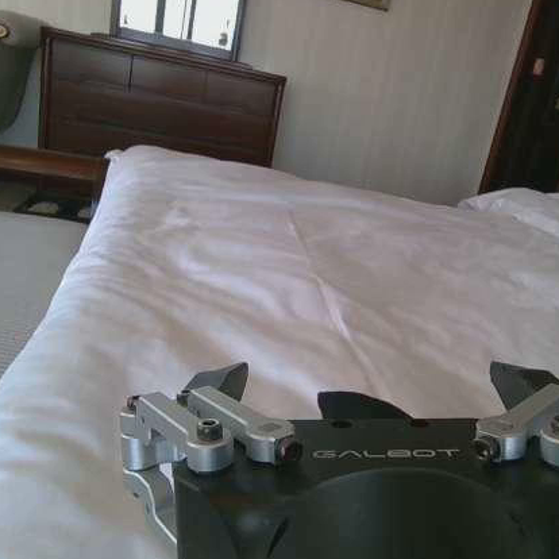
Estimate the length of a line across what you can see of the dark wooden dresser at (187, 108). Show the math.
Physical span: about 113.2 cm
Edges: (42, 88), (277, 121)
Span in the image = sqrt((277 - 42)^2 + (121 - 88)^2) = 237 px
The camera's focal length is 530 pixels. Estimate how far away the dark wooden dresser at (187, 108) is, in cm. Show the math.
Depth = focal length * physical span / span in the image = 530 * 113.2 / 237 = 253.1 cm
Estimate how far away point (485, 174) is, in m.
3.68
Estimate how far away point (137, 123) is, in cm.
266.0
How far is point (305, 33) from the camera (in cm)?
317.1
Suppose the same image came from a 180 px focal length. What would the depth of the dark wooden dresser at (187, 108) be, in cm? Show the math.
Depth = focal length * physical span / span in the image = 180 * 113.2 / 237 = 86.0 cm
